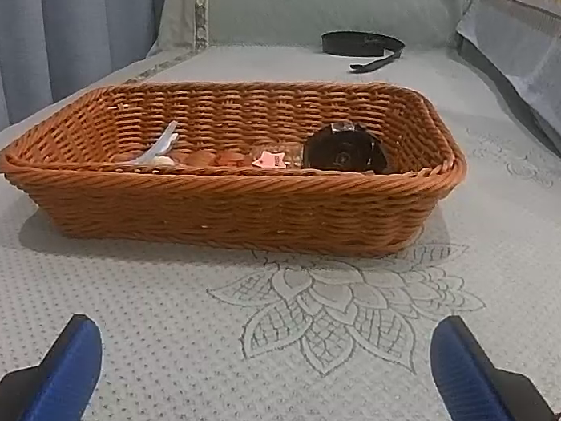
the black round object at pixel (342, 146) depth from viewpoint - 33 centimetres
